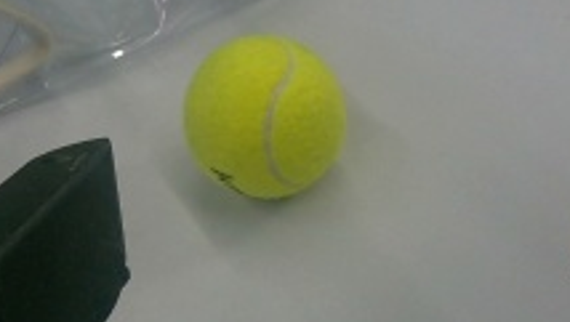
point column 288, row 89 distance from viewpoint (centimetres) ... 21.8
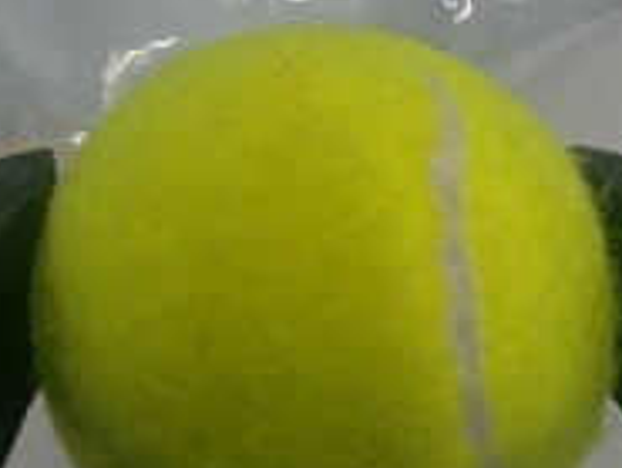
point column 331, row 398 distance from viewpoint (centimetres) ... 6.5
